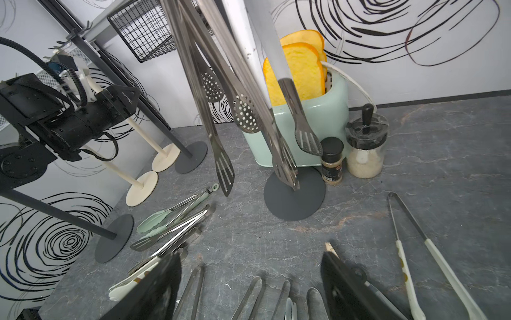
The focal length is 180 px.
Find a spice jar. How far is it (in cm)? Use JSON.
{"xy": [332, 144], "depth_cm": 31.8}
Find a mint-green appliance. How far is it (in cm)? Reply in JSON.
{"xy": [325, 109], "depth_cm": 31.0}
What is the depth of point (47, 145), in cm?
31.9
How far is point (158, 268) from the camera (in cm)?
7.9
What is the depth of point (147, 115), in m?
0.519
